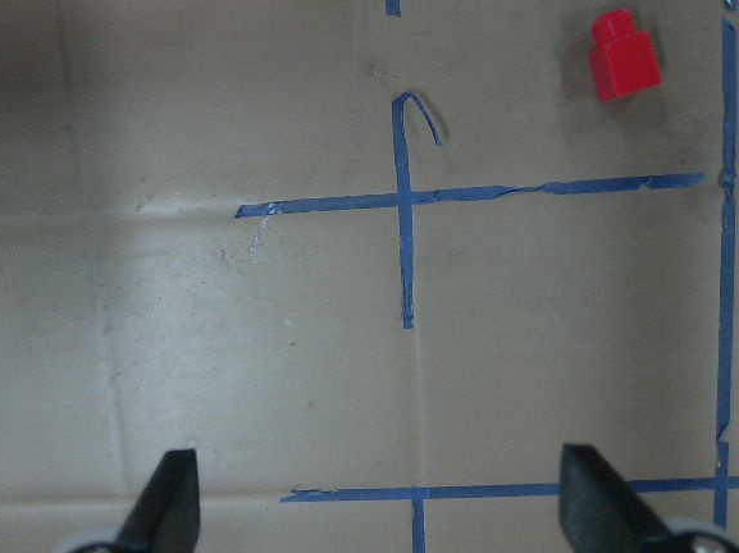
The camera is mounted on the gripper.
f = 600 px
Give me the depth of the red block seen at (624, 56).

15.8 in

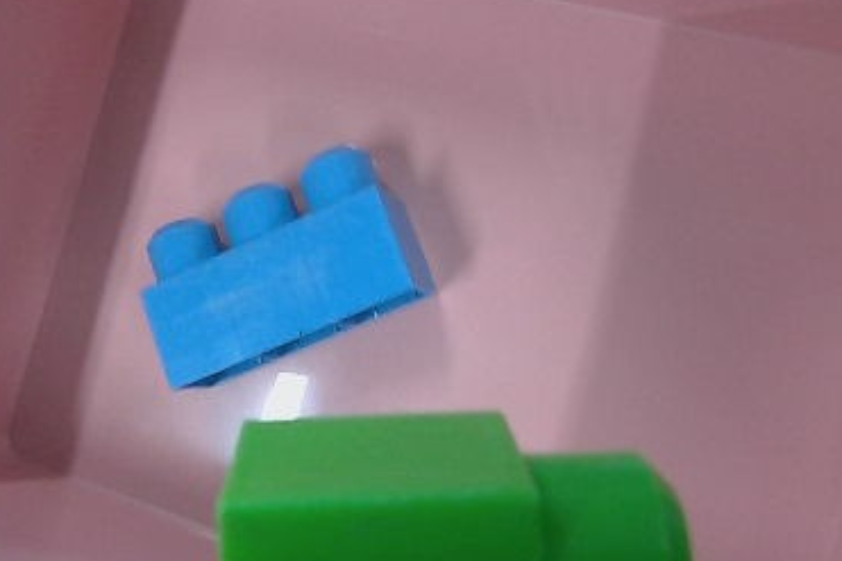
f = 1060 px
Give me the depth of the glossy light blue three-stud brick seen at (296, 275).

13.3 in

